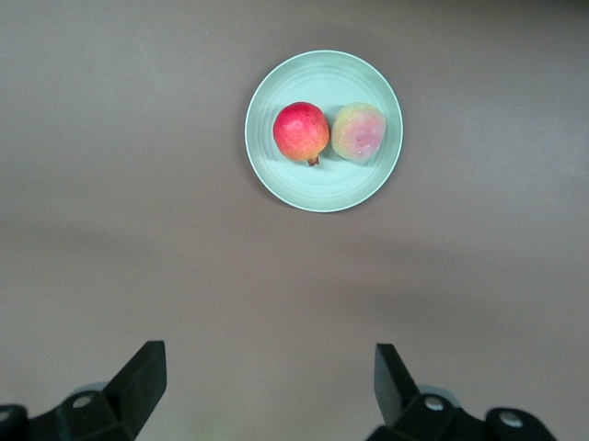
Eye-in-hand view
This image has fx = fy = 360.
1. Please give distance of the spot at pixel x=123, y=338 from the spot at pixel x=196, y=70. Report lengths in cm. No need to be exact. Don't use digits.
forty-five centimetres
2. How far away does the spot at pixel x=288, y=102 sit from the point where this was shot? Report lengths in cm. No need to be exact. Don't use digits.
fifty-two centimetres
3. What's the additional depth of the spot at pixel x=123, y=338 compared with the spot at pixel x=196, y=70? Report lengths in cm. No need to be exact. Don't use digits.
eight centimetres
4. How far away does the spot at pixel x=79, y=256 sit from the point where this was shot? Report lengths in cm. No need to be exact. Don't use digits.
fifty-six centimetres
5. Tell me if the spot at pixel x=492, y=82 is nearer to the camera than 20 centimetres.
no
6. How far does the camera sit from the spot at pixel x=493, y=138? Report lengths in cm. No need to be exact. Don't use digits.
fifty-three centimetres
7. The spot at pixel x=493, y=138 and the spot at pixel x=319, y=291: distance? Report lengths in cm. No need to be exact. Don't use digits.
thirty-five centimetres
8. The spot at pixel x=319, y=291 is how far from the camera? Report lengths in cm. No need to be exact. Don't use digits.
fifty-eight centimetres
